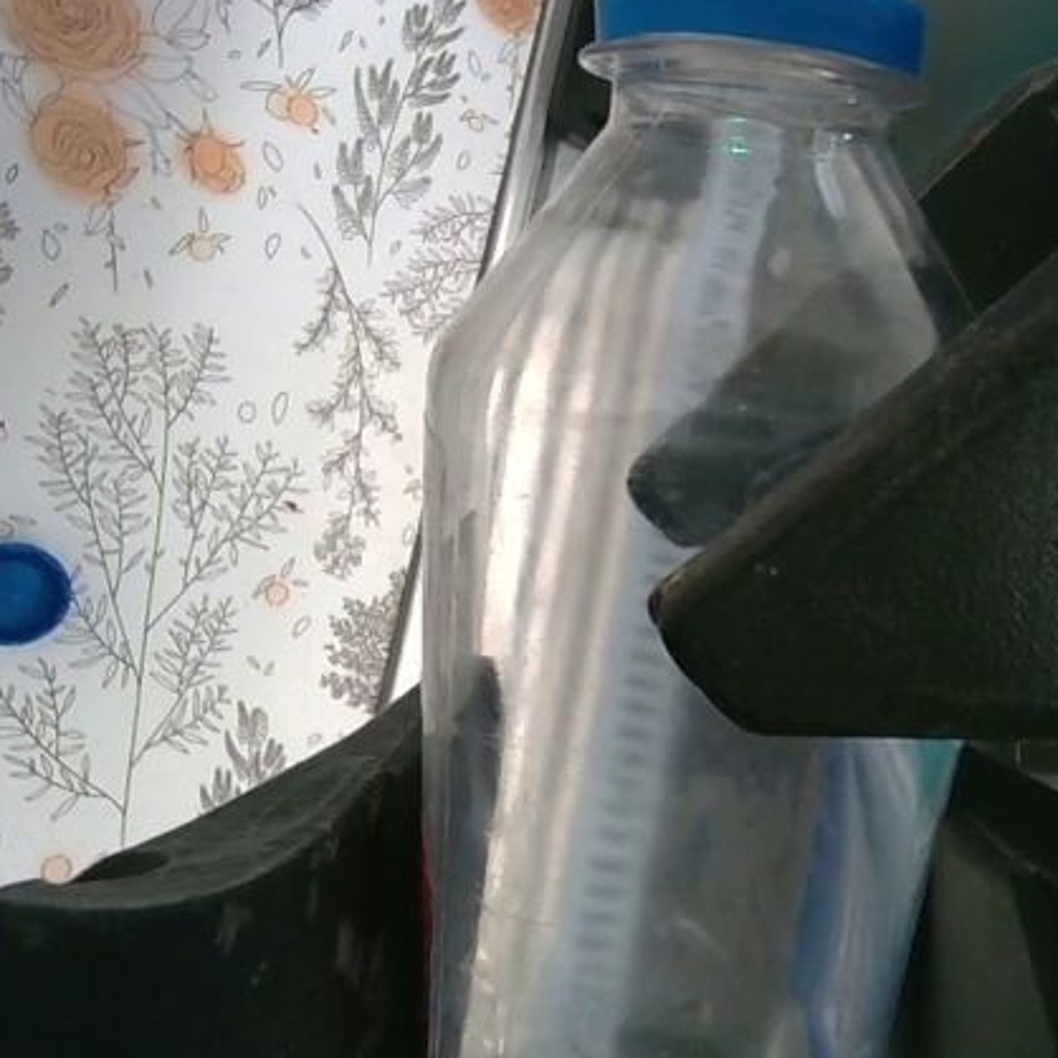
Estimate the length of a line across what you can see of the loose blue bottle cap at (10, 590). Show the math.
Real size: about 3.0 cm
Edges: (10, 542), (10, 644)
Size in the image = 644 - 542 = 102 px
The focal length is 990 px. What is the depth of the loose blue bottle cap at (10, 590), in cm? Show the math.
Depth = focal length * real size / size in the image = 990 * 3.0 / 102 = 29.1 cm
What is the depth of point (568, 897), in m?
0.084
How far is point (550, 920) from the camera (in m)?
0.084
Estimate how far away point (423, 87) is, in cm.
37.6
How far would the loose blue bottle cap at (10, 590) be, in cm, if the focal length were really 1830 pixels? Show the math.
Depth = focal length * real size / size in the image = 1830 * 3.0 / 102 = 53.8 cm
